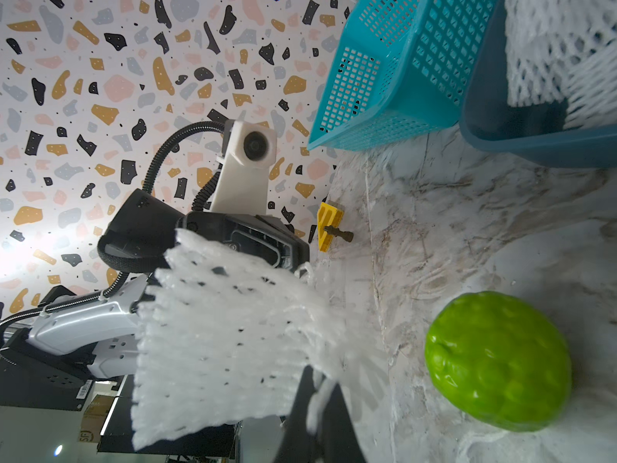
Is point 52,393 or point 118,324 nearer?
point 118,324

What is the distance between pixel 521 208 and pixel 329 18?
2.200ft

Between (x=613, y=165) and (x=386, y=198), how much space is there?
252 millimetres

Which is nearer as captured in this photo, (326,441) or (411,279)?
(326,441)

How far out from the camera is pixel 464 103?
0.192 meters

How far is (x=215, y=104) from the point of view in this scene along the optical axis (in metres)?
0.657

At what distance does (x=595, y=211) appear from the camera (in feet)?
0.497

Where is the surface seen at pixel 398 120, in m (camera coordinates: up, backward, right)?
(0.116, -0.287, 0.102)

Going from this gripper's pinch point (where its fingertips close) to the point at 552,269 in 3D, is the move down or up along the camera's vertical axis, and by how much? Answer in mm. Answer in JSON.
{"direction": "up", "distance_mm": 27}

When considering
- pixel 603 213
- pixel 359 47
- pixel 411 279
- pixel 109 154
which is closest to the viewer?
pixel 603 213

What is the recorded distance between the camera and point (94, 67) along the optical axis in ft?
1.976

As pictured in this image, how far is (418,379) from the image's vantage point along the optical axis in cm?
24.5

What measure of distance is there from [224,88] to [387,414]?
700 mm

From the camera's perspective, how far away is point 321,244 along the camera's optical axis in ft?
1.849

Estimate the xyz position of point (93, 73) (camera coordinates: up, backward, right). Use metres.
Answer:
(0.333, -0.605, -0.486)

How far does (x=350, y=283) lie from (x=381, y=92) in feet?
1.181

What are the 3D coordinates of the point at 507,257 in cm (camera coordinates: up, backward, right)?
(-1.9, -19.5, 15.5)

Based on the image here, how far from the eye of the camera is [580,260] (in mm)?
152

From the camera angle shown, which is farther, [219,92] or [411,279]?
[219,92]

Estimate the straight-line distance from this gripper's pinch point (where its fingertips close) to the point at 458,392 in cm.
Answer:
9.8

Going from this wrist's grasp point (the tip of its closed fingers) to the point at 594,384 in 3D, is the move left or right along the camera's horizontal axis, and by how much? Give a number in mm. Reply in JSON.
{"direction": "right", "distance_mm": 148}

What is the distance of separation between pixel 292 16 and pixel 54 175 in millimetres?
670

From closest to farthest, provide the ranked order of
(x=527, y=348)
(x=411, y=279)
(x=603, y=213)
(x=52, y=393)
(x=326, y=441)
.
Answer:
(x=326, y=441) → (x=527, y=348) → (x=603, y=213) → (x=411, y=279) → (x=52, y=393)

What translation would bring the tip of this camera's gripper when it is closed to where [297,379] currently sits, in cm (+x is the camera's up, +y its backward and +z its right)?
(-0.6, -1.0, -0.9)

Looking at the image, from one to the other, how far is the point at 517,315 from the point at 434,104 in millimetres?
205

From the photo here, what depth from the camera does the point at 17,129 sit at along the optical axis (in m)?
0.608

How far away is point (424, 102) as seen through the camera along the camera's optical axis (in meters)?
0.255
